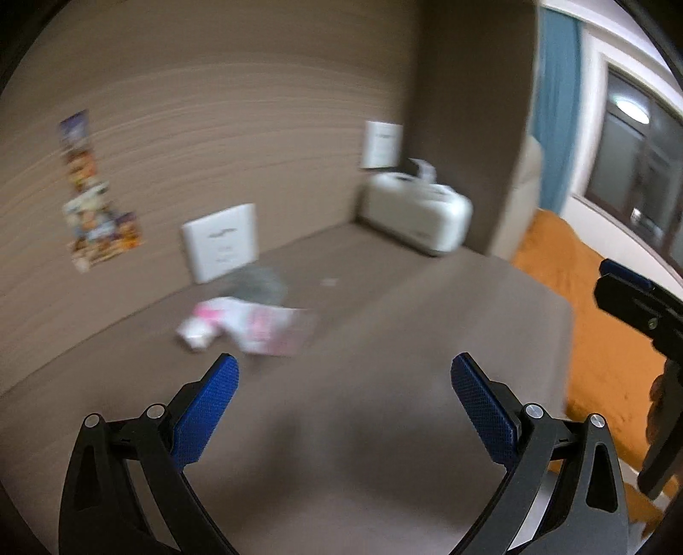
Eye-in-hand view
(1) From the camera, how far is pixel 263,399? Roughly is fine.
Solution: Around 8 inches
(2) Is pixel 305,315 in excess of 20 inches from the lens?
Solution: No
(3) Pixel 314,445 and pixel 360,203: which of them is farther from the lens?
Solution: Pixel 360,203
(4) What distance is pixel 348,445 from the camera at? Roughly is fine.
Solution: Around 7 inches
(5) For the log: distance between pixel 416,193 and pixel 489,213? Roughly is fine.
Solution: Around 6 inches
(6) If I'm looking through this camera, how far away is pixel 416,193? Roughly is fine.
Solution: Around 15 inches
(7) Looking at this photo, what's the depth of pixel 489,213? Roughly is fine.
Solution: Around 16 inches
